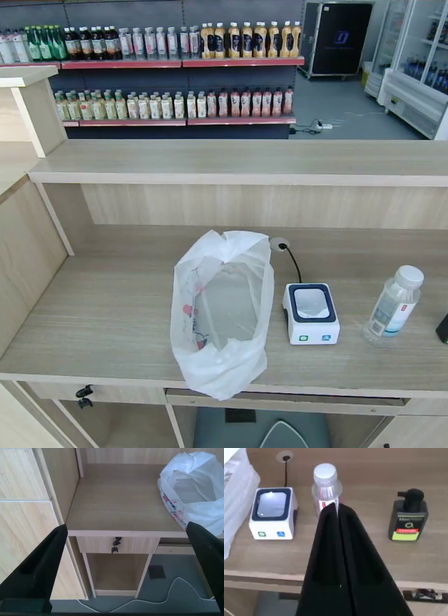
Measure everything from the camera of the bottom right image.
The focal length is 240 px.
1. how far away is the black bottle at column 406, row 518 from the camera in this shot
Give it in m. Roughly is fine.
0.46 m
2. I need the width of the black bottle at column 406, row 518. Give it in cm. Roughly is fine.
7 cm
